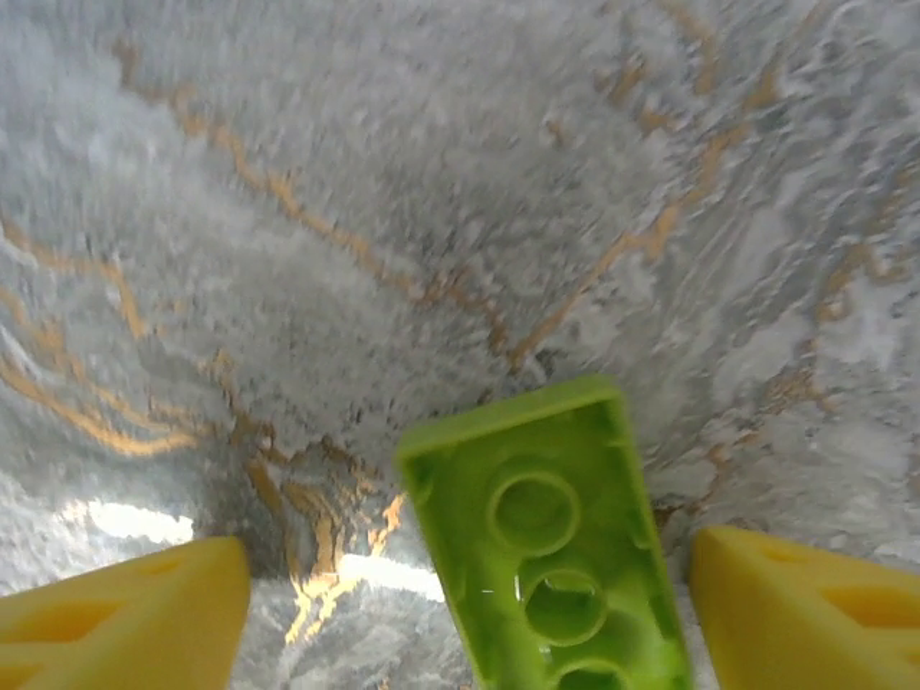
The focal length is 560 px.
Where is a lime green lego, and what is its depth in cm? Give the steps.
Position in the image: (525, 488)
Opposite edges: (443, 586), (652, 529)
Apparent span = √((652 − 443)² + (586 − 529)²) = 217 px
Actual span ≈ 3.3 cm
Depth = focal length × actual span ÷ apparent span = 560 × 3.3 ÷ 217 = 8.5 cm
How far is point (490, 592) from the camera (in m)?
0.092
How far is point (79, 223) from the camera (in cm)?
8.5
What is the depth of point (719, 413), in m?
0.089
